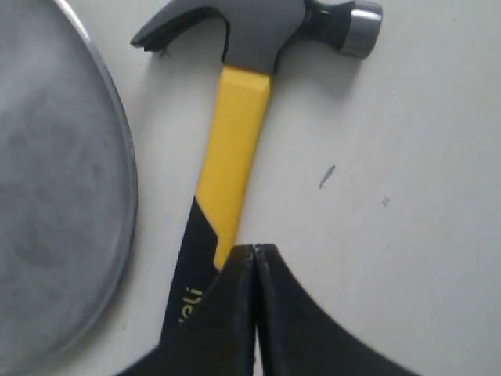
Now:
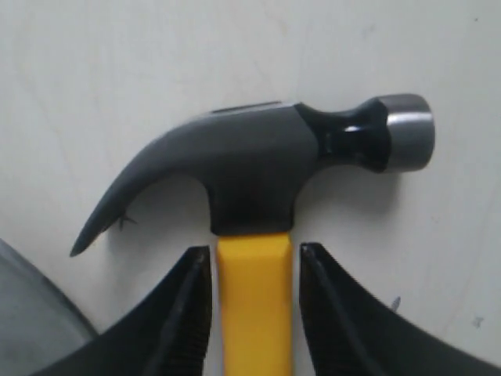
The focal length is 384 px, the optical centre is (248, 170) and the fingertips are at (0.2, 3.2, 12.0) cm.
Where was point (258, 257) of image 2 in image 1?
[246, 87]
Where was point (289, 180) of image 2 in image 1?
[280, 34]
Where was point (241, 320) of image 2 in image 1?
[222, 130]
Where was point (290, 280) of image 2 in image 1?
[262, 115]
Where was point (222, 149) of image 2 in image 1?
out of view
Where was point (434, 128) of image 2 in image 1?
[380, 26]
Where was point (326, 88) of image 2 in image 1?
out of view
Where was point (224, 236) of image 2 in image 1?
[228, 66]
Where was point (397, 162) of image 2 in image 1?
[350, 45]
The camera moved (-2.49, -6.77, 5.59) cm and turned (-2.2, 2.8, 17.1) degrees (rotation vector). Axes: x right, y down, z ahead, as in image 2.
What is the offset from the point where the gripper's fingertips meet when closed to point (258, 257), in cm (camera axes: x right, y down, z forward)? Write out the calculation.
Same point in image 1: (246, 87)
Lens distortion: small
Without the rotation = (246, 87) rotated by (2.2, -2.8, -17.1) degrees = (201, 78)
Parallax in y = 78 - 257 = -179 px
Pixels from centre = 78 - 170 = -92 px
Depth = (focal length * move down - pixels from centre * move ahead) / parallax = (384 * (-6.77) - (-92) * 5.59) / (-179) = (-2599.68 - (-514.28)) / (-179) = -2085.4 / (-179) = 11.7 cm
Right of the camera = (x - centre x) * depth / focal length = (258 - 248) * 11.7 / 384 = 0.3 cm
Down from the camera = (y - centre y) * depth / focal length = (257 - 170) * 11.7 / 384 = 2.7 cm
Offset = (right, down, depth) - fingertips = (0.3, 2.7, 11.7) - (0.2, 3.2, 12.0) = (0.1, -0.5, -0.3) cm
If I closed now, would that point be between the fingertips? yes
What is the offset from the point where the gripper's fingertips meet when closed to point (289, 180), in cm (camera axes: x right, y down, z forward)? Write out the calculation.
Same point in image 1: (280, 34)
Lens distortion: small
Without the rotation = (280, 34) rotated by (2.2, -2.8, -17.1) degrees = (218, 17)
Parallax in y = 17 - 180 = -163 px
Pixels from centre = 17 - 170 = -153 px
Depth = (focal length * move down - pixels from centre * move ahead) / parallax = (384 * (-6.77) - (-153) * 5.59) / (-163) = (-2599.68 - (-855.27)) / (-163) = -1744.41 / (-163) = 10.7 cm
Right of the camera = (x - centre x) * depth / focal length = (289 - 248) * 10.7 / 384 = 1.1 cm
Down from the camera = (y - centre y) * depth / focal length = (180 - 170) * 10.7 / 384 = 0.3 cm
Offset = (right, down, depth) - fingertips = (1.1, 0.3, 10.7) - (0.2, 3.2, 12.0) = (0.9, -2.9, -1.3) cm
If I closed now, would that point be between the fingertips? no
